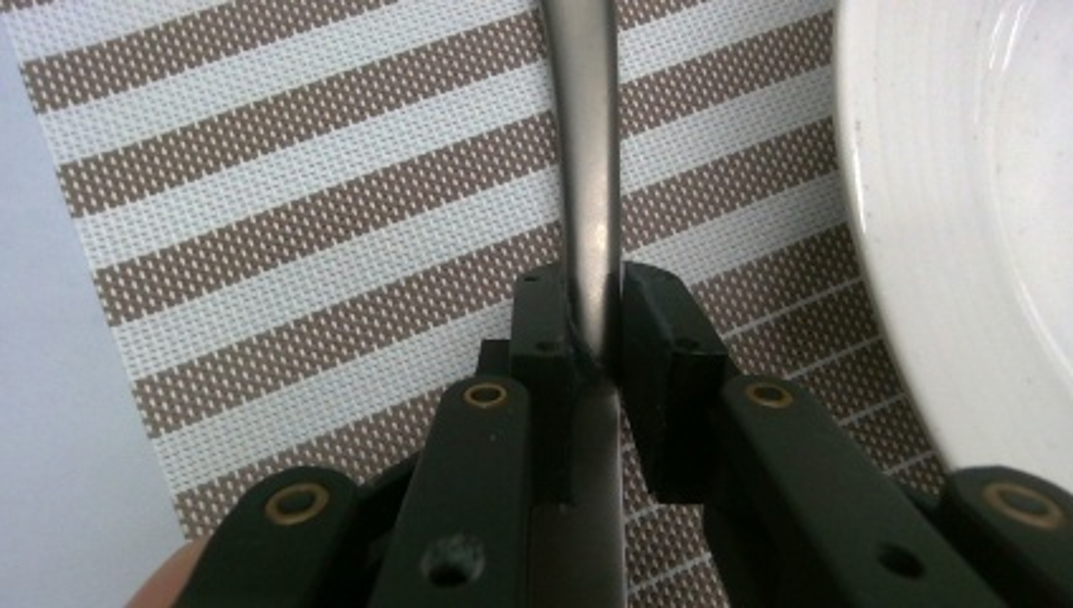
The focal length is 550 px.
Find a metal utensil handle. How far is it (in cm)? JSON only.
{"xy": [590, 274], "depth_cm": 9.6}
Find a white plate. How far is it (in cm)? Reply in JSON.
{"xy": [955, 69], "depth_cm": 9.0}
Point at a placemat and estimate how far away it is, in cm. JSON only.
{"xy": [302, 145], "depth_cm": 11.2}
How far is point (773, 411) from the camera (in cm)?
6.8
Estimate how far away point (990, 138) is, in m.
0.109
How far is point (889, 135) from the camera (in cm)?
8.2
